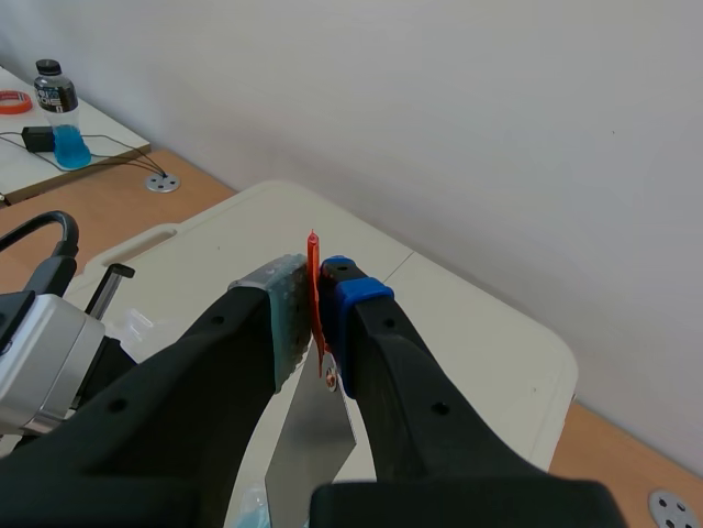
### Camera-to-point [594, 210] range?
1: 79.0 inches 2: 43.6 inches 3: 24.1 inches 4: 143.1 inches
3: 24.1 inches

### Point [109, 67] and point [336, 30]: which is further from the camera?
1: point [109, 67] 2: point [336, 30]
1: point [109, 67]

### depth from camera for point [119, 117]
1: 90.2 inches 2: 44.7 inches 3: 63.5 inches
2: 44.7 inches

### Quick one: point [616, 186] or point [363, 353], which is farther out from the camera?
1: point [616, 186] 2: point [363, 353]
1: point [616, 186]

